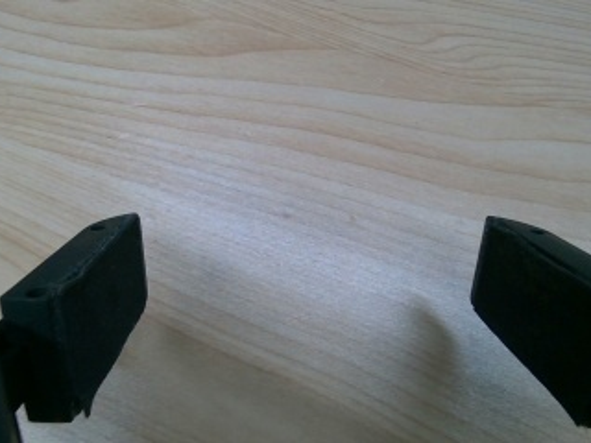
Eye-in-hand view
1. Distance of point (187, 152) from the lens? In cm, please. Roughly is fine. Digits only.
13
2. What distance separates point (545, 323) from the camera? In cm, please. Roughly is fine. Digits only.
8
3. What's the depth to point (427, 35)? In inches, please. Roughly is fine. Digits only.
7
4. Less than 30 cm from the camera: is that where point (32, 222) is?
Yes.
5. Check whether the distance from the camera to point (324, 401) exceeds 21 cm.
No.
